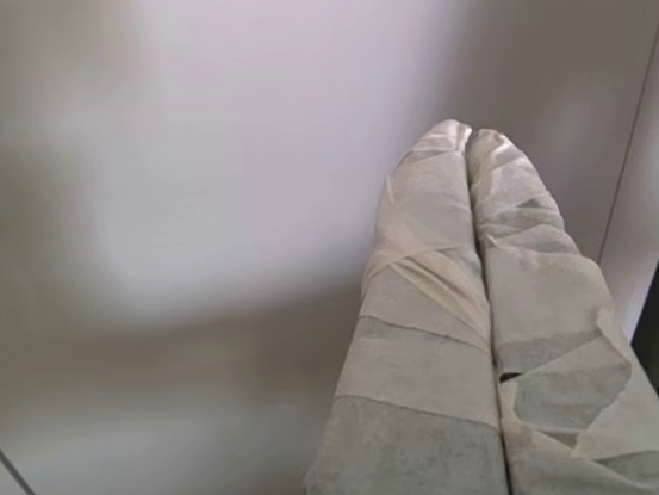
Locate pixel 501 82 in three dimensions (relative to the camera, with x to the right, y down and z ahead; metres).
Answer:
(0.099, -0.096, 0.447)

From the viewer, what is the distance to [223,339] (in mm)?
517

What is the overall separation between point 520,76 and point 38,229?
275 millimetres

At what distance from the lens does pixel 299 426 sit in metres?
0.626

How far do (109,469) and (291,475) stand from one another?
16.3 centimetres

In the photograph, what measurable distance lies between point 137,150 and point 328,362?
0.246 m

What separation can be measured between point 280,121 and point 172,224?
84 millimetres

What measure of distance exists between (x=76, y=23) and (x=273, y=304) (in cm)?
23.0

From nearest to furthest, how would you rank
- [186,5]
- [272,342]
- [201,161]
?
[186,5] → [201,161] → [272,342]

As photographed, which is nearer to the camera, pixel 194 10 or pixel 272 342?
pixel 194 10

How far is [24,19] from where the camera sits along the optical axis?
1.078ft

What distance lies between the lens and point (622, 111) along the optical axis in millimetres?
506

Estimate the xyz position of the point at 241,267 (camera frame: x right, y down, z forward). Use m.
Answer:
(-0.054, 0.012, 0.478)

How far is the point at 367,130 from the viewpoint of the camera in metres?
0.436

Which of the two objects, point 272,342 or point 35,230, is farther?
point 272,342

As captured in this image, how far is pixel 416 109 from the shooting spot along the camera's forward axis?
437 millimetres

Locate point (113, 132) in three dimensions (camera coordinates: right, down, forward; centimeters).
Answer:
(-10.4, -5.5, 38.2)

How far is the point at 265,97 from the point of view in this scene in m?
0.396

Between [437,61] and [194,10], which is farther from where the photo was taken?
[437,61]

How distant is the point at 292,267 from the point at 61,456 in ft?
0.677

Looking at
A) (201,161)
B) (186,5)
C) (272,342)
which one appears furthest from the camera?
(272,342)

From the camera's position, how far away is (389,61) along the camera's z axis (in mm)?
407

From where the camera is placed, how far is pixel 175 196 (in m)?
0.421
